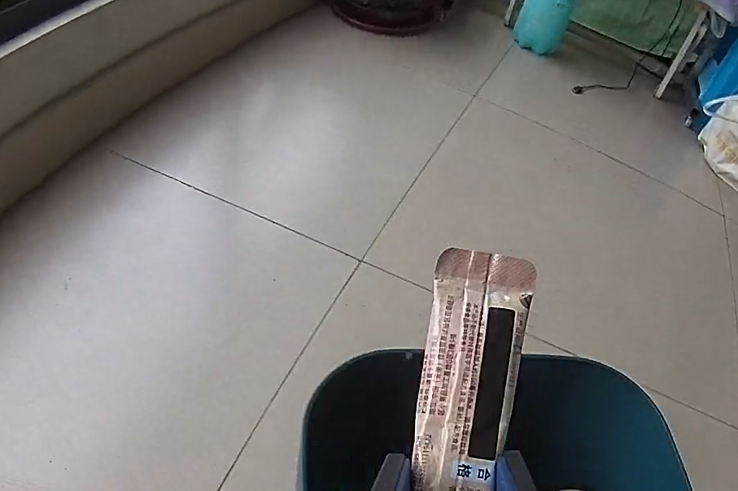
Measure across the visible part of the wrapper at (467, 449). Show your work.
Actual span ~ 2.1 cm
Opposite edges: (413, 441), (499, 454)
Span in the image = sqrt((499 - 413)**2 + (454 - 441)**2) = 87 px
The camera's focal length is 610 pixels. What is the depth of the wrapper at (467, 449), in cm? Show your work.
Distance = focal length * actual span / span in the image = 610 * 2.1 / 87 = 14.7 cm
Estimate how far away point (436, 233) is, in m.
0.790
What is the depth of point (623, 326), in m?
0.782
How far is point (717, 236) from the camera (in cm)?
103.3
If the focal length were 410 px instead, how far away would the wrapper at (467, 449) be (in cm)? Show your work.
Distance = focal length * actual span / span in the image = 410 * 2.1 / 87 = 9.9 cm
